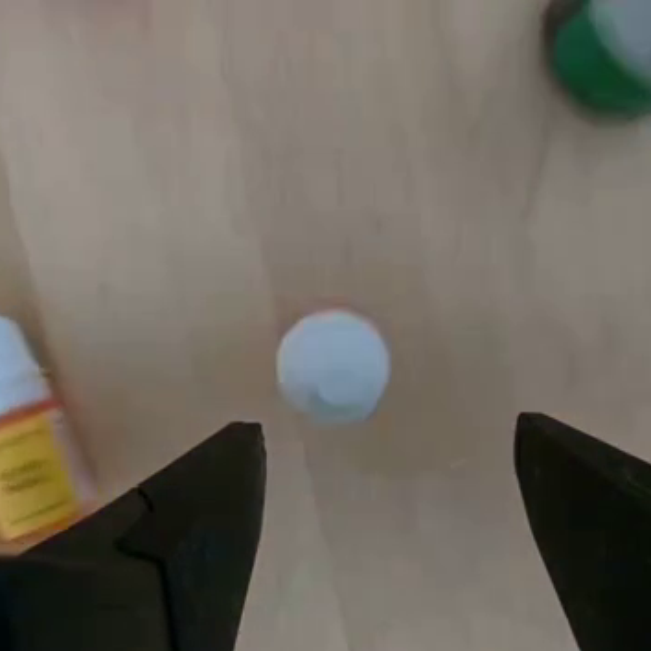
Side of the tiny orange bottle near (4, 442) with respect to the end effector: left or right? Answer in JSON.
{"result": "left"}
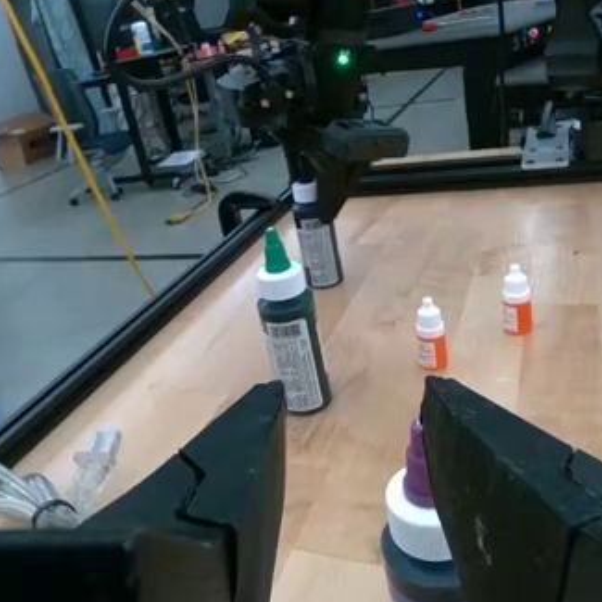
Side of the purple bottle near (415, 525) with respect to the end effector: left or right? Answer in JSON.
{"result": "right"}
